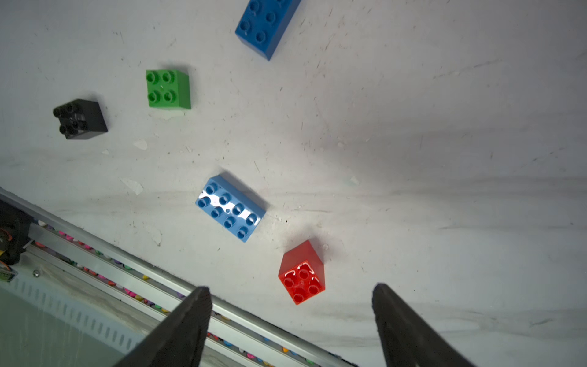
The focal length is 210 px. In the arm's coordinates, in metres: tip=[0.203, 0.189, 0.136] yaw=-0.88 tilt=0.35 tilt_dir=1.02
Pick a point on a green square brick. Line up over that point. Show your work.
Green square brick: at (168, 83)
Where the gripper would land: (305, 215)
Gap right in the image ≈ -0.129 m
Gap up in the image ≈ 0.119 m
Image right, in the arm's axes = (cos(yaw), sin(yaw)) = (cos(-0.88), sin(-0.88)) = (0.637, -0.771)
Image up, in the arm's axes = (-sin(yaw), cos(yaw)) = (0.771, 0.637)
Move = gap right × image right + gap up × image up = -0.129 × (0.637, -0.771) + 0.119 × (0.771, 0.637) = (0.010, 0.175) m
Target = tip + move = (0.203, 0.189) + (0.010, 0.175) = (0.213, 0.364) m
Distance to move = √(0.010² + 0.175²) = 0.175 m
Lined up before moving (within 0.02 m)? 0.175 ≥ 0.02, so no
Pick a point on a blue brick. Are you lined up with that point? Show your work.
Blue brick: at (267, 16)
Where the gripper would land: (305, 215)
Gap right in the image ≈ -0.034 m
Gap up in the image ≈ 0.168 m
Image right, in the arm's axes = (cos(yaw), sin(yaw)) = (cos(-0.88), sin(-0.88)) = (0.637, -0.771)
Image up, in the arm's axes = (-sin(yaw), cos(yaw)) = (0.771, 0.637)
Move = gap right × image right + gap up × image up = -0.034 × (0.637, -0.771) + 0.168 × (0.771, 0.637) = (0.108, 0.133) m
Target = tip + move = (0.203, 0.189) + (0.108, 0.133) = (0.311, 0.322) m
Distance to move = √(0.108² + 0.133²) = 0.171 m
Lined up (within 0.02 m)? 0.171 ≥ 0.02, so no
